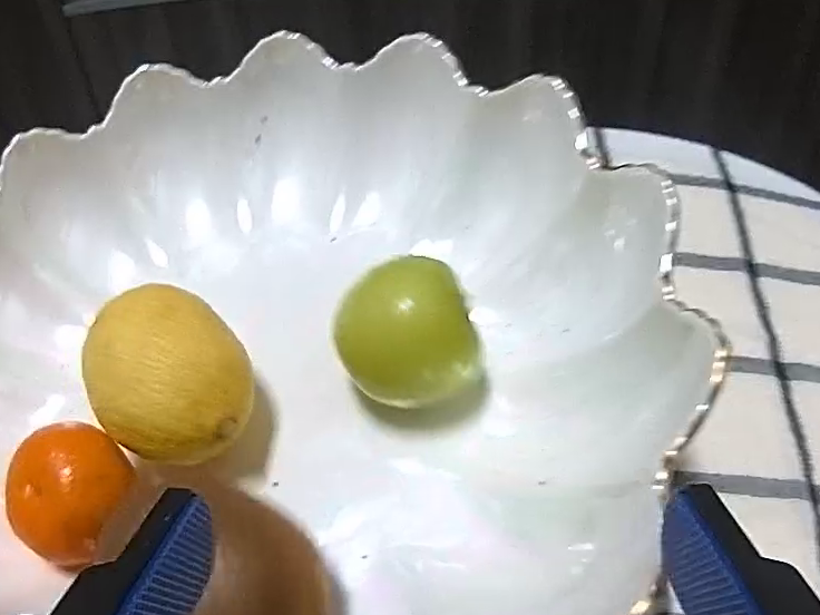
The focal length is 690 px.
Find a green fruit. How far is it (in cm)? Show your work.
Location: (410, 332)
Endpoints: (381, 264), (429, 410)
Size in pixels = sqrt((429 - 381)**2 + (410 - 264)**2) = 154 px
Real size ~ 5.0 cm
Distance = focal length * real size / size in pixels = 690 * 5.0 / 154 = 22.4 cm
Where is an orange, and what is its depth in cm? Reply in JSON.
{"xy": [67, 479], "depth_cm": 18.0}
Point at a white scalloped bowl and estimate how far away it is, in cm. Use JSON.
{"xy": [694, 388], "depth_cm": 16.9}
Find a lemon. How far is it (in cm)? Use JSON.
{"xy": [167, 373], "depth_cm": 18.7}
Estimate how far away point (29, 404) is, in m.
0.237
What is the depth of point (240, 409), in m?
0.202
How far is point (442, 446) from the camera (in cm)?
22.9
